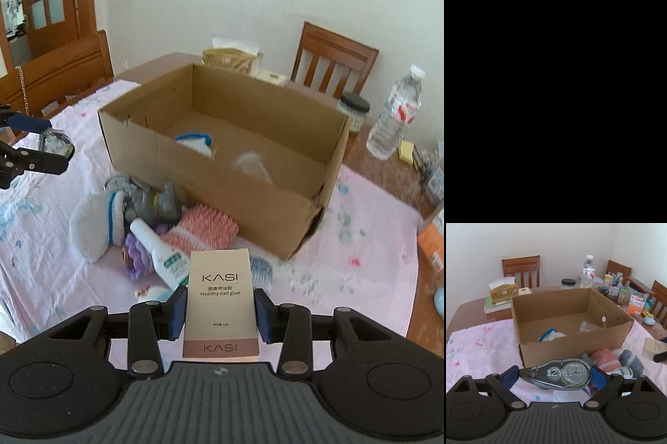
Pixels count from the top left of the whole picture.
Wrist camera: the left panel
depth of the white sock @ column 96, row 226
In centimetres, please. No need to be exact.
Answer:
~26 cm.
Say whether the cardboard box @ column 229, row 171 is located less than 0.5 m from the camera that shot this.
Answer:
Yes.
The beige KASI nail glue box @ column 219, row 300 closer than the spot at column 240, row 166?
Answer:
Yes.
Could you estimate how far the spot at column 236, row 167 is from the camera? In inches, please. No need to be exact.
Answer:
~13 in.
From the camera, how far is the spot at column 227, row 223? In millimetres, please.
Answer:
~280 mm.
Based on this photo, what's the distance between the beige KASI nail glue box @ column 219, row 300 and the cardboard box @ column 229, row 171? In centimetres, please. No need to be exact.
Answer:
~14 cm.
